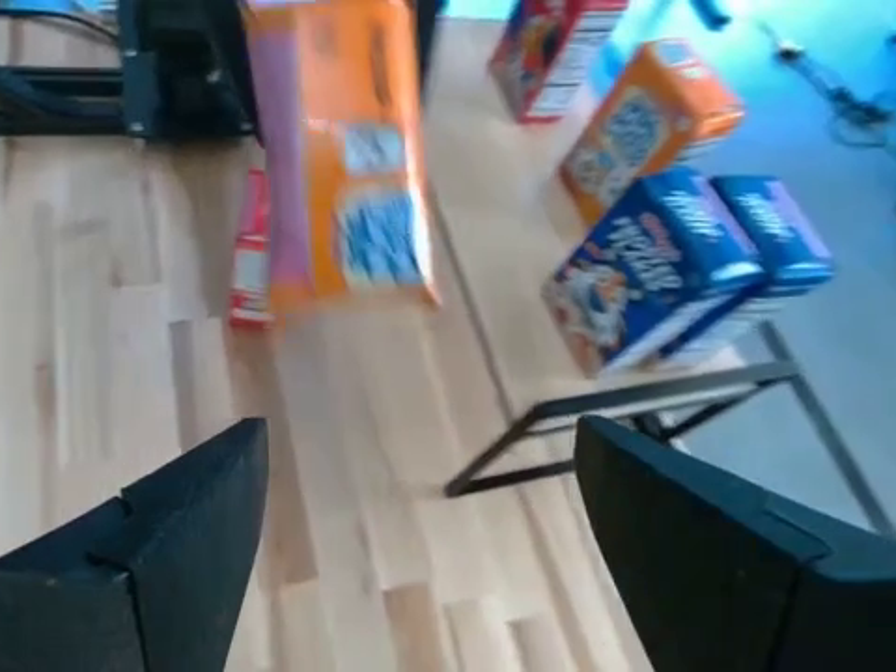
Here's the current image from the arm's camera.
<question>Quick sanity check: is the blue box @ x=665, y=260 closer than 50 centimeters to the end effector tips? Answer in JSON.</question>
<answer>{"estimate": true}</answer>
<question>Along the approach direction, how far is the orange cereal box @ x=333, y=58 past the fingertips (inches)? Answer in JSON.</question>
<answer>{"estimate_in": 2}</answer>
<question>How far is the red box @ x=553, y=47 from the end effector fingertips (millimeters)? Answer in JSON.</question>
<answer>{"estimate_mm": 446}</answer>
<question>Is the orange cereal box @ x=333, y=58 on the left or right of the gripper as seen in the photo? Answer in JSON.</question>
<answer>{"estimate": "left"}</answer>
